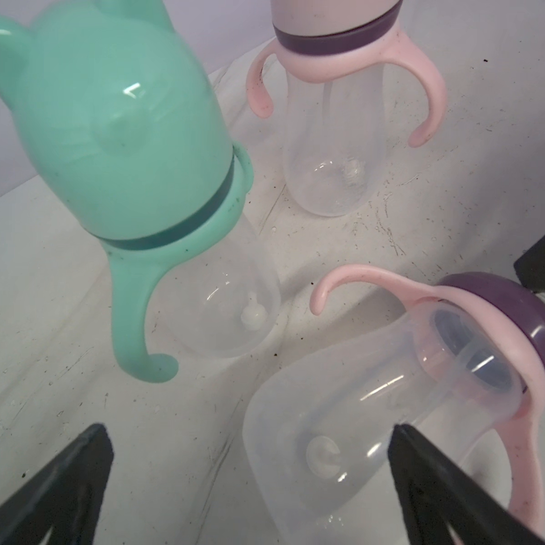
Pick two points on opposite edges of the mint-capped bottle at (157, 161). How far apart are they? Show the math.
Physical size ≈ 6.0 cm
Edges: (65, 205), (226, 130)
Apparent size = sqrt((226 - 65)^2 + (205 - 130)^2) = 178 px
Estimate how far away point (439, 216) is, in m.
0.243
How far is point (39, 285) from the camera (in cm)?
29.3
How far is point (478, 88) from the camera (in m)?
0.309
